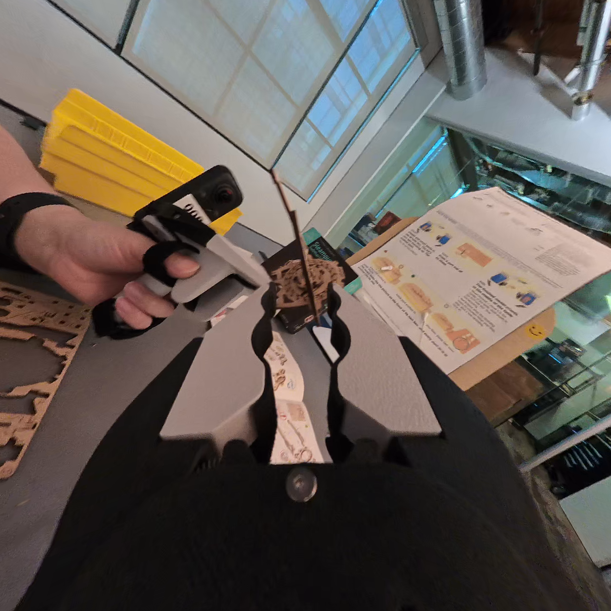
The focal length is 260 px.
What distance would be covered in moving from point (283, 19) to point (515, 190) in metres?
3.611

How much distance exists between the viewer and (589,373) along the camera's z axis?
4.192 meters

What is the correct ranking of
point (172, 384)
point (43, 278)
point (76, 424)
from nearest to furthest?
point (172, 384), point (76, 424), point (43, 278)

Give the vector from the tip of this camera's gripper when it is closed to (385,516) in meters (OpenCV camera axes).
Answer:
(0.016, 0.051, -0.107)

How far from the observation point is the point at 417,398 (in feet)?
0.233

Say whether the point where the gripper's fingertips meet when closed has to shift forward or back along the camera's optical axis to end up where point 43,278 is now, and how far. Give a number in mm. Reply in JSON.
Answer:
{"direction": "forward", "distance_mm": 116}

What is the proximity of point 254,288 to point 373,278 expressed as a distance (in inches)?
14.94

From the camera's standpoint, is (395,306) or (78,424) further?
(395,306)

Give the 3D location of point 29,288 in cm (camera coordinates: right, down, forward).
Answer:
(-26.9, -1.6, 25.0)

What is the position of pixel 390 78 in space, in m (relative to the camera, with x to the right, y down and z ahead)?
(1.027, -2.728, 3.080)

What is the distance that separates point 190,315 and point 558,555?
3.633m

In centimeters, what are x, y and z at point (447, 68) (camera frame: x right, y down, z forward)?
(161.8, -270.0, 292.5)

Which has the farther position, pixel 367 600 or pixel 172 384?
pixel 172 384

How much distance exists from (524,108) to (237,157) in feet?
9.433

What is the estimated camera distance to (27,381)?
0.197m

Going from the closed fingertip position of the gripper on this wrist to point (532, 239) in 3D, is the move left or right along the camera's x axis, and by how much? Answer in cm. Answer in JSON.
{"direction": "right", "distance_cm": 40.9}

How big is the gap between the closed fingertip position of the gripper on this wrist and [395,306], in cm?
38.2

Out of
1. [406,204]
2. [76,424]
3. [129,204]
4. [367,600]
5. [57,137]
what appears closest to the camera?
[367,600]

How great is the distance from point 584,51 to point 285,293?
9.962 feet

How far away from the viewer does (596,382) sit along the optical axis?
4092 mm

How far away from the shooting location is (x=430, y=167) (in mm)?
4401

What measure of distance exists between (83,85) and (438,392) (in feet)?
9.941

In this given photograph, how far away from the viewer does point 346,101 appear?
3021 millimetres

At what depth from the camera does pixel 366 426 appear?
0.066 m

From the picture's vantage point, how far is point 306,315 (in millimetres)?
494

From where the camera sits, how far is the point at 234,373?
0.259 ft

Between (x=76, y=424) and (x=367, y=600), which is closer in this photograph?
(x=367, y=600)
